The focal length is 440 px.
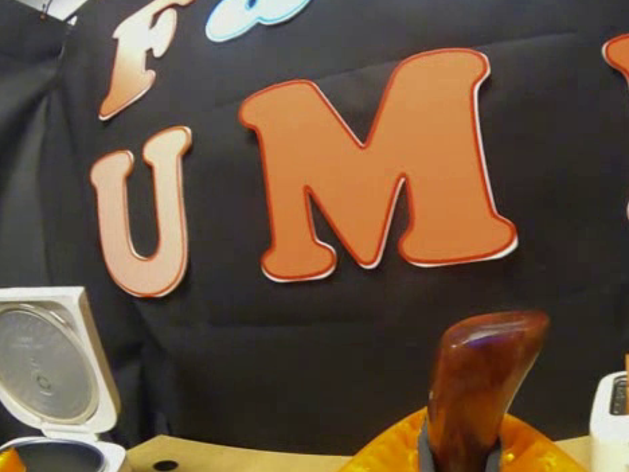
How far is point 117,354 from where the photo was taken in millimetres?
810

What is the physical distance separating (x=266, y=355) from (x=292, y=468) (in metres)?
0.249

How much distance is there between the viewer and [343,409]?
0.596 meters

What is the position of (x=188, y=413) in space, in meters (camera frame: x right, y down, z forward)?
(-0.260, 0.366, 0.734)

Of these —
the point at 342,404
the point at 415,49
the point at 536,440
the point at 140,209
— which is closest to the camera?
the point at 536,440

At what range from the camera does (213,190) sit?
0.646 metres

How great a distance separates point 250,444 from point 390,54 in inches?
28.95

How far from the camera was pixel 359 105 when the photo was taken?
0.539 meters

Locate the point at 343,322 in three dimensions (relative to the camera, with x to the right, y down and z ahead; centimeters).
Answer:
(3.5, 13.1, 57.5)

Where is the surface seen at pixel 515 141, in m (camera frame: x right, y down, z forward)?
(0.232, -0.128, 0.460)

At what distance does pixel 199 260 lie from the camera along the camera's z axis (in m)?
0.667

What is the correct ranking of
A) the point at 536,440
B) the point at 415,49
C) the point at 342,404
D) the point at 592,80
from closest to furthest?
1. the point at 536,440
2. the point at 592,80
3. the point at 415,49
4. the point at 342,404

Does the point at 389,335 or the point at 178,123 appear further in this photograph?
the point at 178,123

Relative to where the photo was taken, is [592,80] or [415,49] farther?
[415,49]

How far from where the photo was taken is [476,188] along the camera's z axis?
1.584 ft

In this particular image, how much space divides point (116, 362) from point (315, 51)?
76.2cm

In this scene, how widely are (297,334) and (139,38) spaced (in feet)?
2.369

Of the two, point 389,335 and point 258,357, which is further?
point 258,357

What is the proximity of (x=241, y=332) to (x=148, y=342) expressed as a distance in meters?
0.243

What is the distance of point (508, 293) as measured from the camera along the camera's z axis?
0.480 m

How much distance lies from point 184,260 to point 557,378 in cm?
57.9

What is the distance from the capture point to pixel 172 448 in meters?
0.807

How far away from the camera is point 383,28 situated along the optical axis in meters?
0.528
